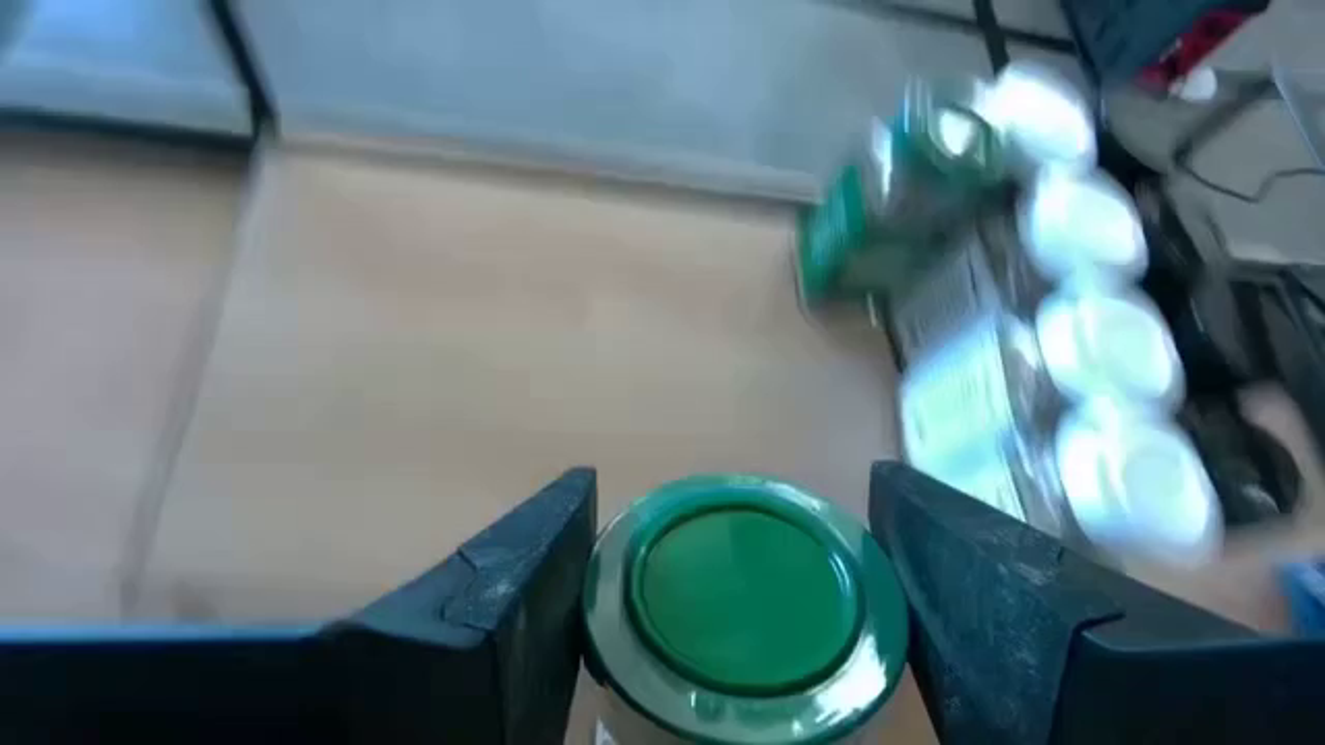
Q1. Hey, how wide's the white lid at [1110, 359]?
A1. 4.5cm.

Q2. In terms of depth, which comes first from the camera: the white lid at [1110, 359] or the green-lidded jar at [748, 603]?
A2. The green-lidded jar.

